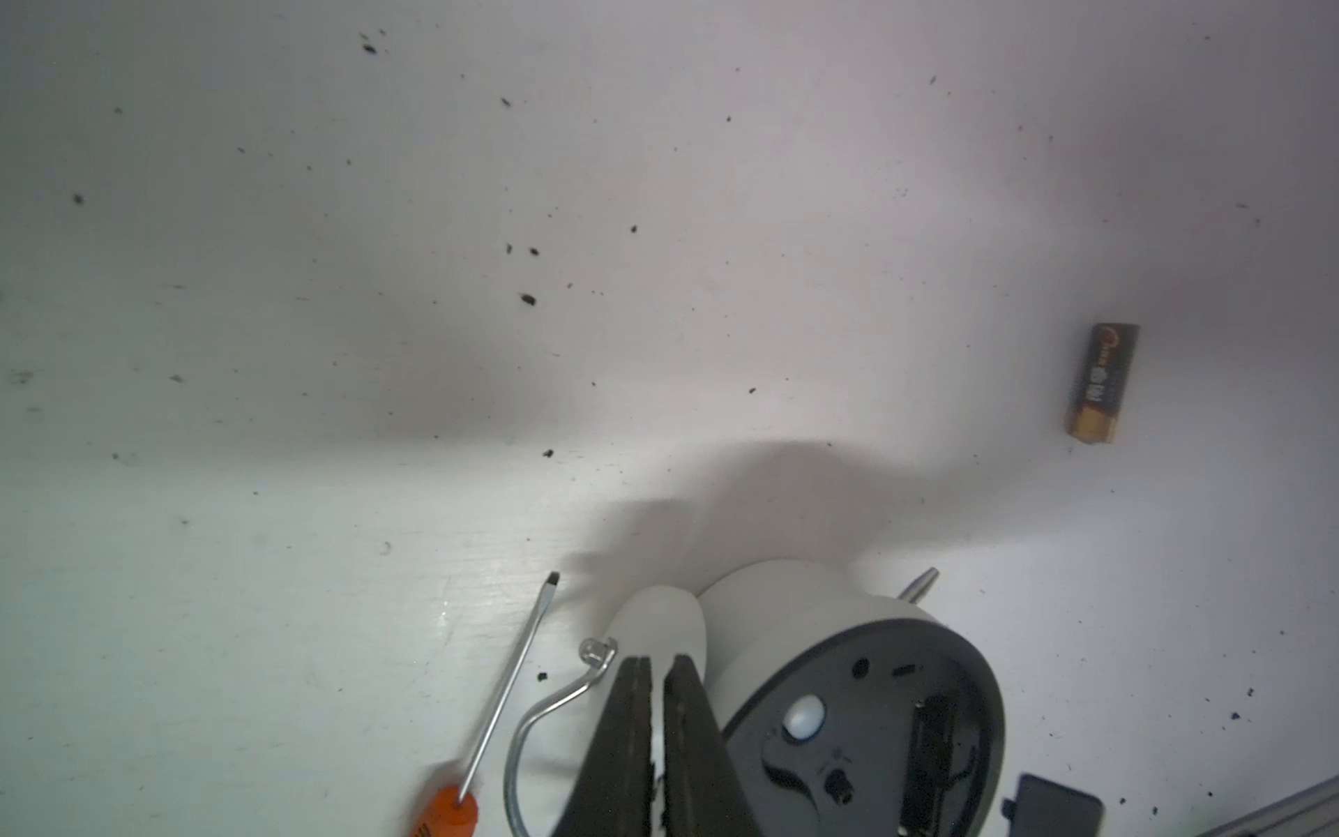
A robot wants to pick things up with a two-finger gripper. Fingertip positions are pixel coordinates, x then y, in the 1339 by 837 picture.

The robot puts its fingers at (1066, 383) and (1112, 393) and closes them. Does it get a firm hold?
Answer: Yes

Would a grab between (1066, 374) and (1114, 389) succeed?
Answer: Yes

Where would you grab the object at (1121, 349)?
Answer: [[1046, 393], [1134, 371]]

